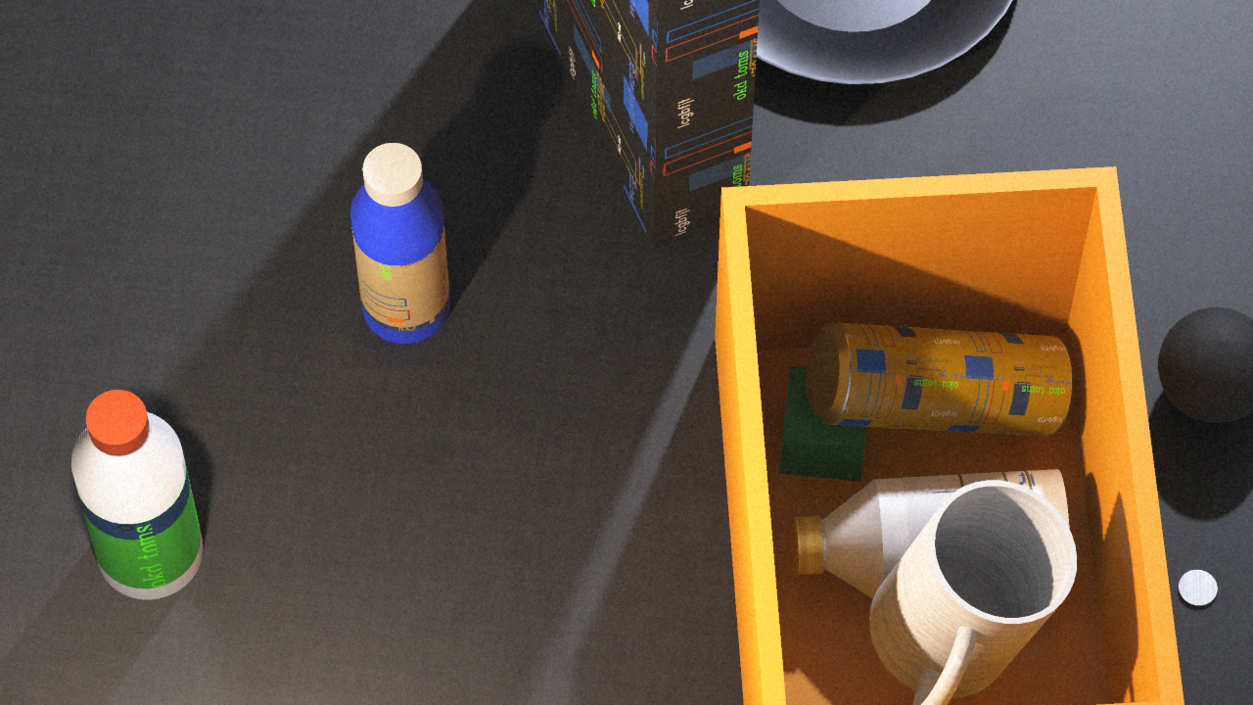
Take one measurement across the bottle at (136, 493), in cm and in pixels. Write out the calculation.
Actual size ~ 5.5 cm
Edge pixels: (82, 507), (189, 480)
Size in pixels = sqrt((189 - 82)**2 + (507 - 480)**2) = 110 px
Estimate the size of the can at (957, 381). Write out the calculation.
Actual size ~ 14.1 cm
Edge pixels: (806, 372), (1074, 388)
Size in pixels = sqrt((1074 - 806)**2 + (388 - 372)**2) = 268 px
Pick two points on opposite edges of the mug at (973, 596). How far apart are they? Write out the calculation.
Actual size ~ 7.4 cm
Edge pixels: (911, 543), (1026, 642)
Size in pixels = sqrt((1026 - 911)**2 + (642 - 543)**2) = 152 px
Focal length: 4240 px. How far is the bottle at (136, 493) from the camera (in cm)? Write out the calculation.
Distance = focal length * actual size / size in pixels = 4240 * 5.5 / 110 = 212.0 cm
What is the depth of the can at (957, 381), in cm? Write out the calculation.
Distance = focal length * actual size / size in pixels = 4240 * 14.1 / 268 = 223.1 cm
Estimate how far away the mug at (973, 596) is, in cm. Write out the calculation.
Distance = focal length * actual size / size in pixels = 4240 * 7.4 / 152 = 206.4 cm
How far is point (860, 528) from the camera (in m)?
2.18
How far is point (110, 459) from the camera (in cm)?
210.0
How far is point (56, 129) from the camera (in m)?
2.35
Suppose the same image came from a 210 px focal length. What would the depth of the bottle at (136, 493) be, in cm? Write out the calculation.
Distance = focal length * actual size / size in pixels = 210 * 5.5 / 110 = 10.5 cm
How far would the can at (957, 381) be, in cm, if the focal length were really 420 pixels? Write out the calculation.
Distance = focal length * actual size / size in pixels = 420 * 14.1 / 268 = 22.1 cm
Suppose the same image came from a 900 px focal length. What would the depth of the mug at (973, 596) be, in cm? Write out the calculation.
Distance = focal length * actual size / size in pixels = 900 * 7.4 / 152 = 43.8 cm
